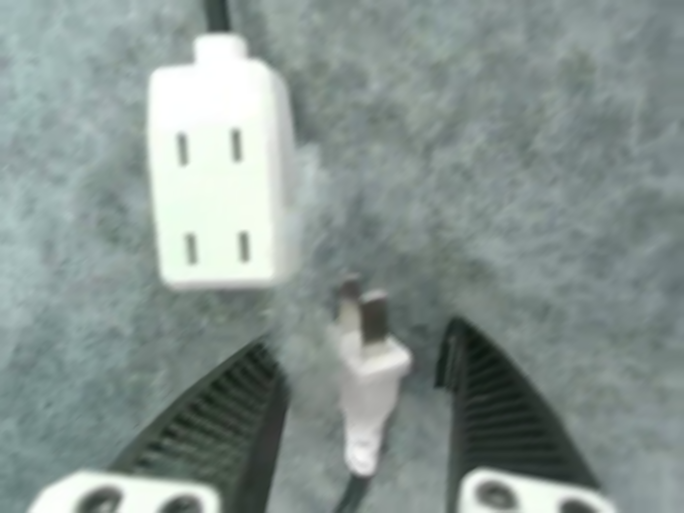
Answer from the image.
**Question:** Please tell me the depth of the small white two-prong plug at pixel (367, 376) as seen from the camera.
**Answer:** 111 mm

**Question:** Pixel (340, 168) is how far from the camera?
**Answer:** 120 mm

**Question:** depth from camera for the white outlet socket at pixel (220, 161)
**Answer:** 104 mm

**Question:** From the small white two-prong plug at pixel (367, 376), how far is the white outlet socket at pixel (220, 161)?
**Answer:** 58 mm

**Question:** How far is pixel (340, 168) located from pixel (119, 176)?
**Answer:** 59 mm

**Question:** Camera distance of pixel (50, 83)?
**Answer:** 128 mm

